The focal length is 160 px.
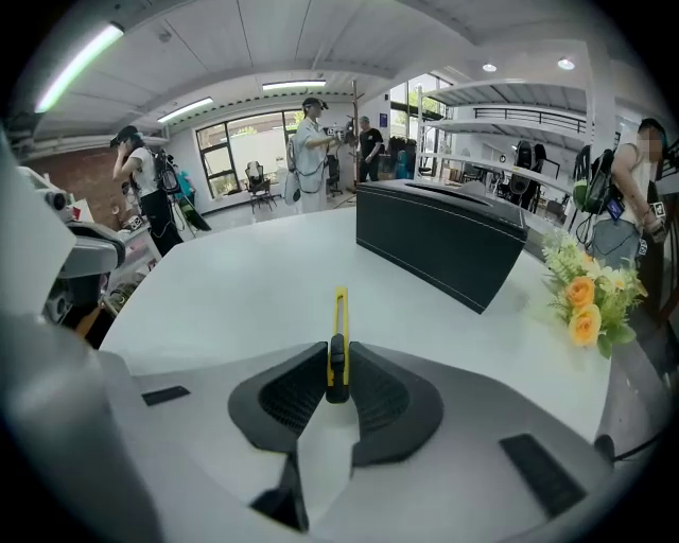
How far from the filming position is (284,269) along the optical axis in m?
0.217

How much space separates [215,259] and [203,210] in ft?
18.830

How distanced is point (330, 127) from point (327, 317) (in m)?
5.029

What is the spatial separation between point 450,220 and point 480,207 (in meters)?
0.033

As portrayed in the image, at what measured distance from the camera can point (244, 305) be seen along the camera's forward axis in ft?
0.543

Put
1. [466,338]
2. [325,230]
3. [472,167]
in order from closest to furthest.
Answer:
[466,338] < [325,230] < [472,167]

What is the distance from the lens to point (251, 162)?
3.594 metres

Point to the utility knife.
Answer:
(340, 318)

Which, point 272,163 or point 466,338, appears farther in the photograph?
point 272,163

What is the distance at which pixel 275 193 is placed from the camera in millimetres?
4344

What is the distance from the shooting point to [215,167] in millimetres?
3618

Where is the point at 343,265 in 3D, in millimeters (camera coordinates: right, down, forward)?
(2, -4, 215)

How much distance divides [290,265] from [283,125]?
18.013 feet

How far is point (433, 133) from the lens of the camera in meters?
4.413

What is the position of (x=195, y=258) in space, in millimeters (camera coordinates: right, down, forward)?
(-299, -22, 263)

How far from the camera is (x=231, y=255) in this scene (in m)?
0.261

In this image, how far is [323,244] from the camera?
0.268 m

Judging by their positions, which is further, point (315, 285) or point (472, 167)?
point (472, 167)
